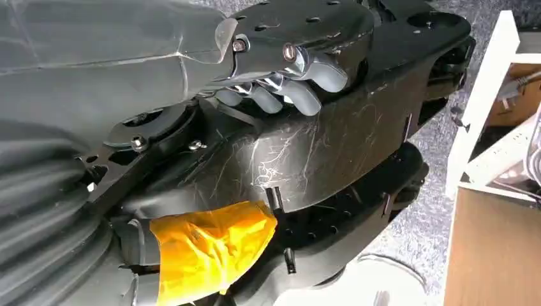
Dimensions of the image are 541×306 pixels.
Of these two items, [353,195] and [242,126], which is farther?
[353,195]

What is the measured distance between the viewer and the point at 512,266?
42.4cm

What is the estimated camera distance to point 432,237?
2.010 feet

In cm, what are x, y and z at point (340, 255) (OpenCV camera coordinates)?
(6.4, 9.9, 26.5)

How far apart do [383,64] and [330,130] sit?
5.6 centimetres

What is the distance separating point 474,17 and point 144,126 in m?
0.47

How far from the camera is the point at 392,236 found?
668mm

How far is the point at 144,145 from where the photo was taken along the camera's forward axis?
5.34 inches

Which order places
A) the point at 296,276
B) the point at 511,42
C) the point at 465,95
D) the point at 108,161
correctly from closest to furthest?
the point at 108,161
the point at 296,276
the point at 511,42
the point at 465,95

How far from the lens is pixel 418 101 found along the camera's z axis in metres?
0.20

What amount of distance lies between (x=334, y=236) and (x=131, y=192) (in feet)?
0.59

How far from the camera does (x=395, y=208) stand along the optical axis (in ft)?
0.96

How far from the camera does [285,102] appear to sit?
0.501 ft

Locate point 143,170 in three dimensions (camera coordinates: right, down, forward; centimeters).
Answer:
(-6.5, 0.8, 13.3)

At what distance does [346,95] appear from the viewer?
0.507 feet

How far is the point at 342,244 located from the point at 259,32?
199mm

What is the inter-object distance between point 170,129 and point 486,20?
0.47 m

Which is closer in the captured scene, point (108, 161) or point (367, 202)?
point (108, 161)

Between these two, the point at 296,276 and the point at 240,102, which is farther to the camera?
the point at 296,276

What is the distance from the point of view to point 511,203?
1.553 feet

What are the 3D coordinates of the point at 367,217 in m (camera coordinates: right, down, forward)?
(0.087, 0.060, 0.261)

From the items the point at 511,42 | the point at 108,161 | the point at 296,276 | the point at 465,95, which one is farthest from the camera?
the point at 465,95

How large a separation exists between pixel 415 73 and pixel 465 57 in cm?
6.1
